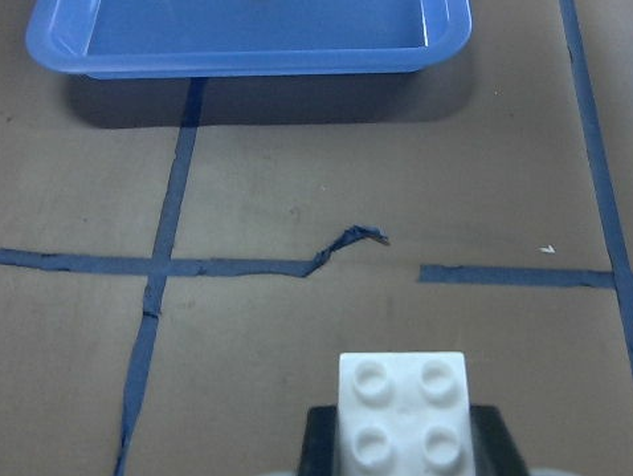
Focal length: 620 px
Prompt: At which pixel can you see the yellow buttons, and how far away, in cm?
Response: I'd need a view that shows the yellow buttons, and this one doesn't.

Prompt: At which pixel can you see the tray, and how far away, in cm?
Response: [249, 61], 35.2cm

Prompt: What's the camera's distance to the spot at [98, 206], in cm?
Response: approx. 34.9cm

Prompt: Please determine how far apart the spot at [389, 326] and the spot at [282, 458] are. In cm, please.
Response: approx. 7.9cm

